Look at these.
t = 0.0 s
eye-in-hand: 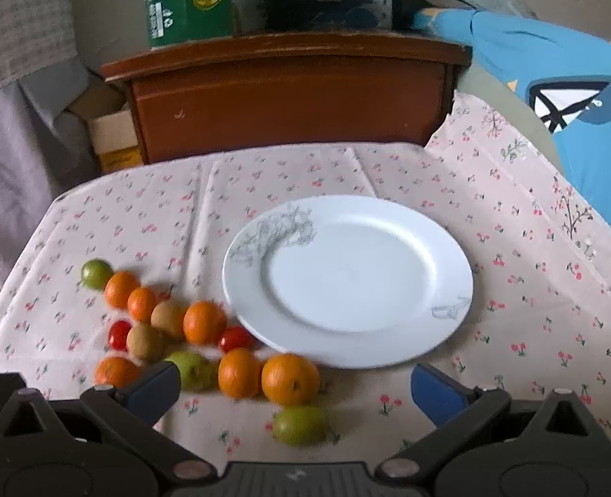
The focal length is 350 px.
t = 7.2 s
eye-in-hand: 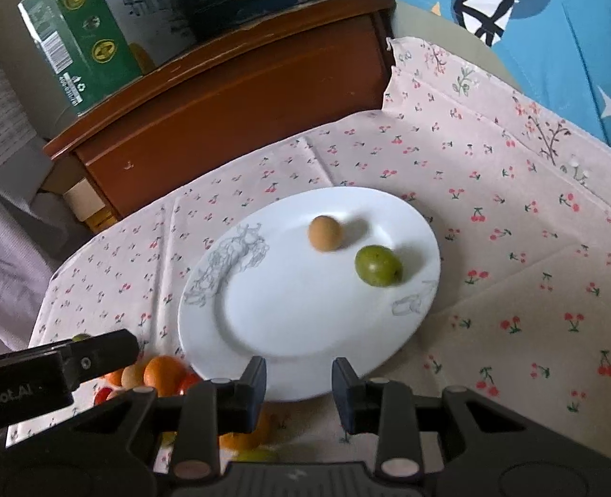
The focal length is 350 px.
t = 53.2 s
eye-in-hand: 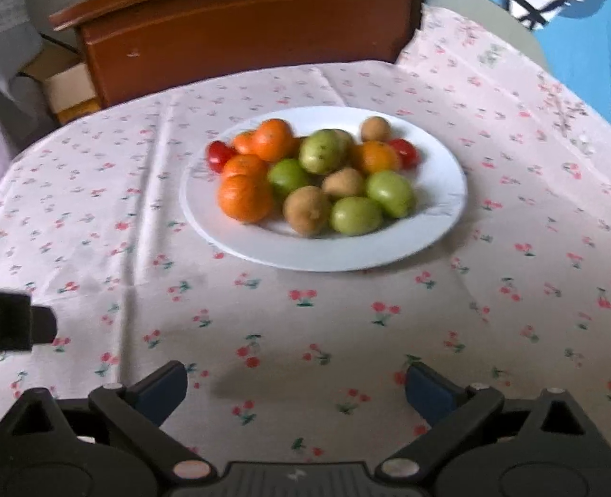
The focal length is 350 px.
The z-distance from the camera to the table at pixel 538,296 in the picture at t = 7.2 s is 186 millimetres.
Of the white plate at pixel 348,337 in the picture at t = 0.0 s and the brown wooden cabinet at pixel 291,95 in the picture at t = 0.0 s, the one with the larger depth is the brown wooden cabinet.
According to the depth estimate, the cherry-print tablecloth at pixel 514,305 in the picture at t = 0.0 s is 252 millimetres from the camera.
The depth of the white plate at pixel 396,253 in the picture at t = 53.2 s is 186 millimetres.
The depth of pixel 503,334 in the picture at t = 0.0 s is 232 millimetres.
